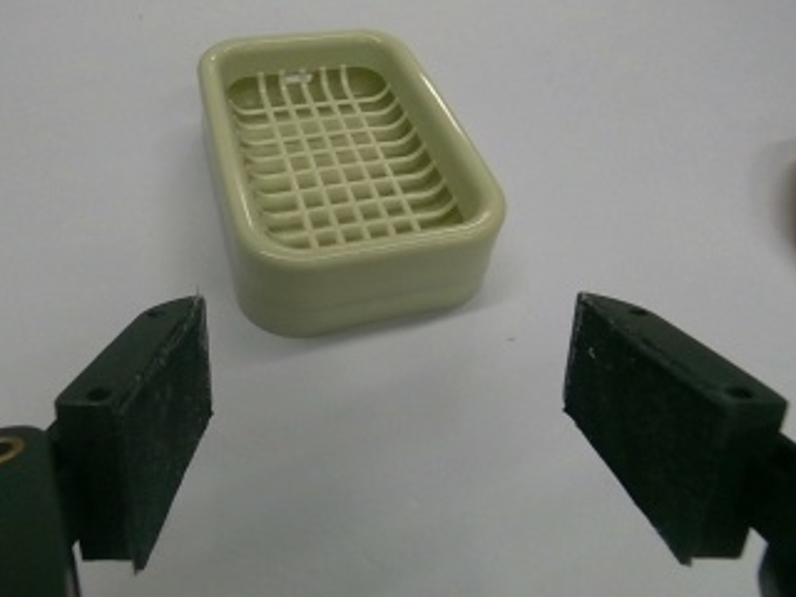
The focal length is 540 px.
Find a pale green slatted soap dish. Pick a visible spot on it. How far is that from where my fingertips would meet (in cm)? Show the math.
Where the fingertips would meet: pixel (382, 329), depth ≈ 11.2 cm
Pale green slatted soap dish: pixel (364, 205), depth ≈ 18.1 cm
Ahead = object depth − fingertip depth = 18.1 − 11.2 = 6.9 cm
Right of the fingertips ≈ 0.1 cm
Down from the fingertips ≈ -3.8 cm
Distance = √(ahead² + right² + down²) = √(6.9² + 0.1² + (-3.8)²) = 7.9 cm
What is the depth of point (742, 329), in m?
0.180
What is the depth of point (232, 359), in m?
0.163
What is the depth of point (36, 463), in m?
0.061
